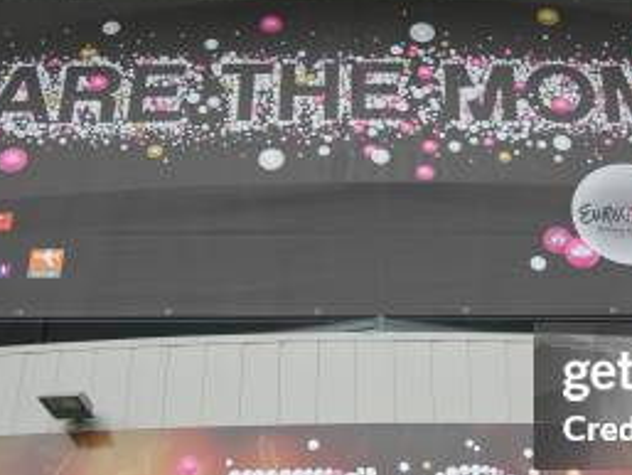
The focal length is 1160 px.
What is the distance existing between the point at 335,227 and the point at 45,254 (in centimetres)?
145

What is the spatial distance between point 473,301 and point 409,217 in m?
0.57

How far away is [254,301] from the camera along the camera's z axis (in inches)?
228

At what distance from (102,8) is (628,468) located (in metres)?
3.90

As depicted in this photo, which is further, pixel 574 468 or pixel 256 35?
pixel 256 35

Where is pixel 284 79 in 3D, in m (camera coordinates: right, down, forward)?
(-0.17, -0.88, 6.50)

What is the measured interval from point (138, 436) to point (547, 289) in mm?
2113

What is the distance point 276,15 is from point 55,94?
1.34 meters

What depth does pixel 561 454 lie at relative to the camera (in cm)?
549

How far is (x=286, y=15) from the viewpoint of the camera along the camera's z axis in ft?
22.4

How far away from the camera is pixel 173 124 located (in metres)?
6.34

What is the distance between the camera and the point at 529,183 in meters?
5.98

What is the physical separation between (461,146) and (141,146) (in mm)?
1702

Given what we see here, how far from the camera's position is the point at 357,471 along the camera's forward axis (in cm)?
552

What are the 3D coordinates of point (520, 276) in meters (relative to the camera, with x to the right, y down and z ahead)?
(1.01, 0.19, 5.71)

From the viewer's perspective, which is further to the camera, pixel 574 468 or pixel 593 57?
pixel 593 57

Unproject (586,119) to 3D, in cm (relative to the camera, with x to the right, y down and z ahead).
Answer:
(147, -64, 622)

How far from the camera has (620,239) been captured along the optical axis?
5769mm

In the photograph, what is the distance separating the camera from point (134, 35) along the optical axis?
22.1ft

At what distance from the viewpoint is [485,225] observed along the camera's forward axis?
5.87 m

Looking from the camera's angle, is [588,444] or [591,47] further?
[591,47]
